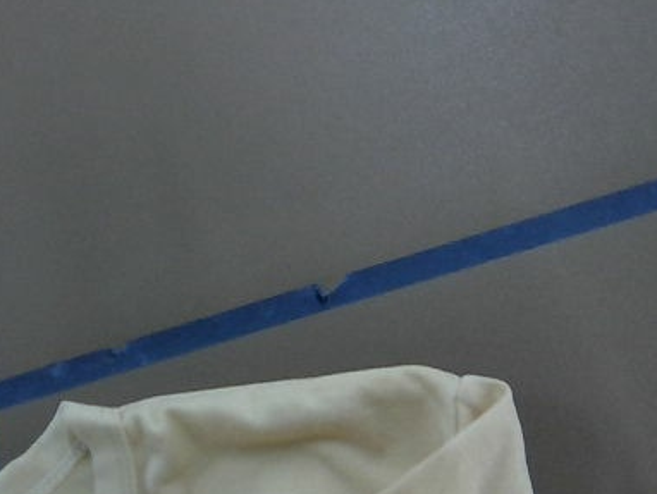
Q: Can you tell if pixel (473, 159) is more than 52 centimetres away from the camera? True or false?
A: False
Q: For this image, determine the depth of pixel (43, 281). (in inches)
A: Around 10.7 inches
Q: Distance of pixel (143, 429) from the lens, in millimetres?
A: Around 241 millimetres
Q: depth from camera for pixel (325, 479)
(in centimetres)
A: Around 23.3 centimetres
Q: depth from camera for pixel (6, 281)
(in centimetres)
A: Around 27.4 centimetres
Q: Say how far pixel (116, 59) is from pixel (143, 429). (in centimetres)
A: Around 13.6 centimetres
